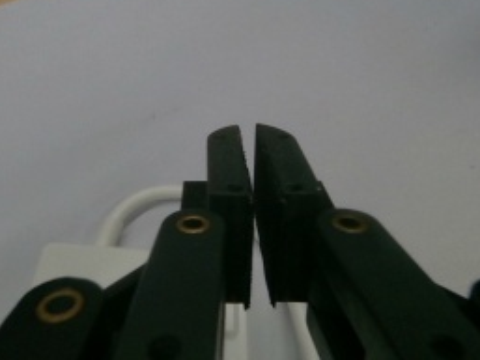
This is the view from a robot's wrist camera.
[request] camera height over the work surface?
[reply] ~19 centimeters
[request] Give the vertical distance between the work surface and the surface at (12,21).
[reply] ~0 centimeters
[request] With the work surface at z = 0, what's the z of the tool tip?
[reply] ~10 centimeters
